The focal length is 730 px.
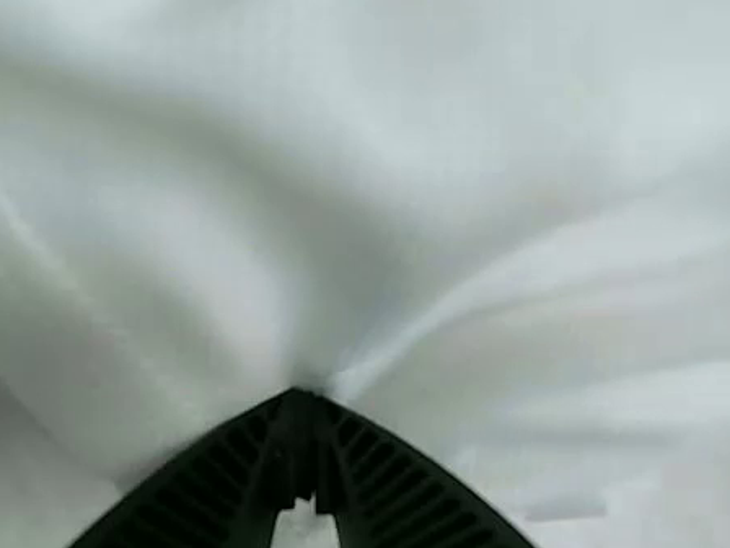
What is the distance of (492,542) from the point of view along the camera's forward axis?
104 mm

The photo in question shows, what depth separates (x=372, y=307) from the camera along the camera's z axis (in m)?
0.14

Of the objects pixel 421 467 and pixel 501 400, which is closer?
pixel 421 467

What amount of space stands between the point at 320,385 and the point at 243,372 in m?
0.02

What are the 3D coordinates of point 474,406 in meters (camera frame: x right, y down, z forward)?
(0.023, 0.028, 0.152)

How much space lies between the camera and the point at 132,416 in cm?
14.2

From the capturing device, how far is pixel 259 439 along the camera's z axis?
0.447ft

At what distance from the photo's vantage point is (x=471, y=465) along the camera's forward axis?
156mm

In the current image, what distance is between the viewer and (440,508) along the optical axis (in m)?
0.11

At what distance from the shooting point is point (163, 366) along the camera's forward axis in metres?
0.14

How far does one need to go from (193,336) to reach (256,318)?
0.01m

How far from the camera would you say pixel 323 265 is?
0.14 m

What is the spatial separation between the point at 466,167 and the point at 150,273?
0.203 feet

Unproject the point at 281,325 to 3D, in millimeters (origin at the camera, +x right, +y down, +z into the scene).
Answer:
(-17, 10, 146)

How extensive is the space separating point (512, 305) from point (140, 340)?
74 millimetres

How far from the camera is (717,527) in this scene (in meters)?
0.13

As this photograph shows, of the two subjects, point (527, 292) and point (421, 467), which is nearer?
point (421, 467)

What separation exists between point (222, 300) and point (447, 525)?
62 mm

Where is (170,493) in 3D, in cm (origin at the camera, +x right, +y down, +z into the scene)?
(-3.0, 3.4, 11.3)
